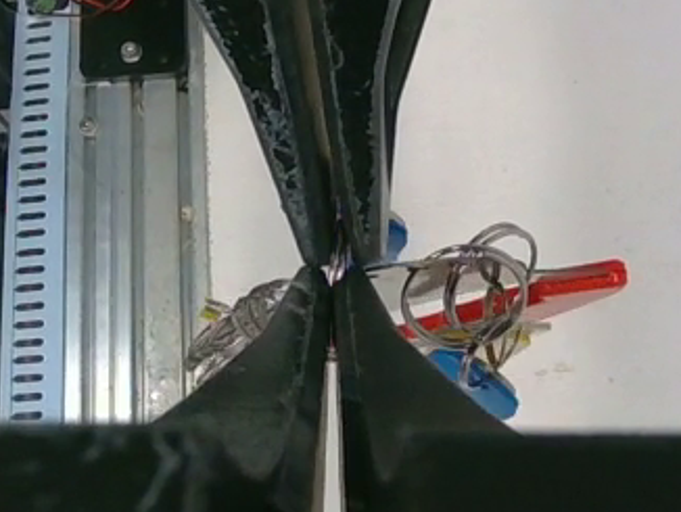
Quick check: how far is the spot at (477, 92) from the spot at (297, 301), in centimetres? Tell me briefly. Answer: The spot at (477, 92) and the spot at (297, 301) sit about 41 centimetres from each other.
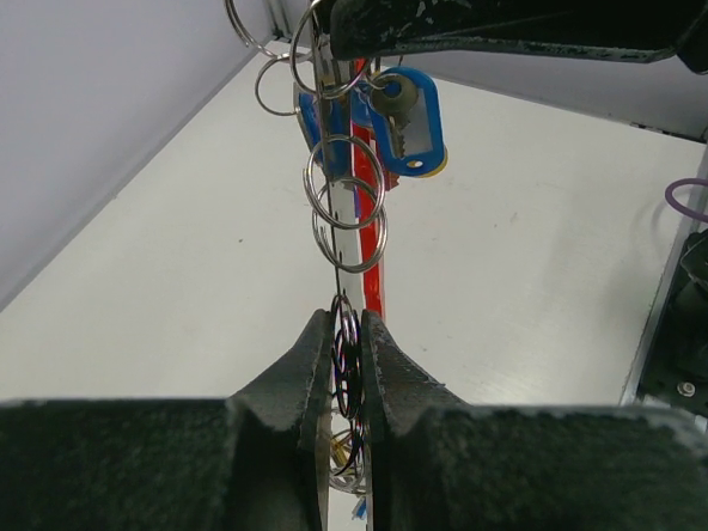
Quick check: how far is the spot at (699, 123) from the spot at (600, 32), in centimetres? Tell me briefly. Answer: The spot at (699, 123) and the spot at (600, 32) sit about 68 centimetres from each other.
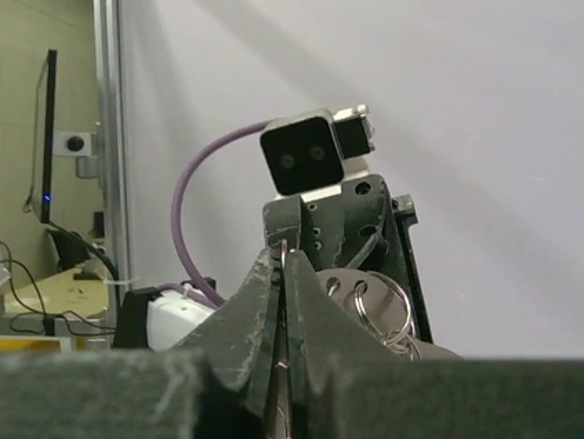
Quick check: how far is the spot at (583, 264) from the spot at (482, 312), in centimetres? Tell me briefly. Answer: The spot at (583, 264) and the spot at (482, 312) sit about 14 centimetres from each other.
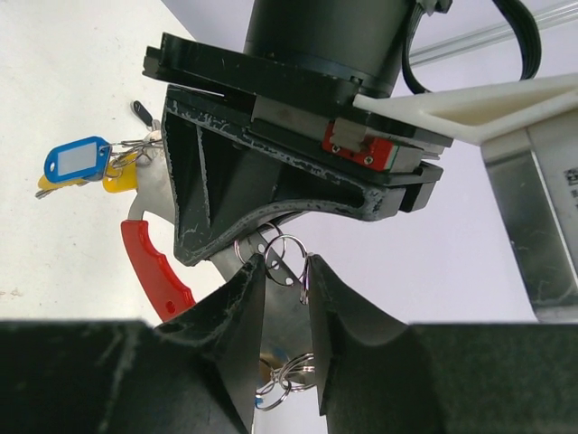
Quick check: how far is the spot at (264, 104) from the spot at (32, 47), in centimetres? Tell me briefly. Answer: The spot at (264, 104) and the spot at (32, 47) sit about 46 centimetres from each other.
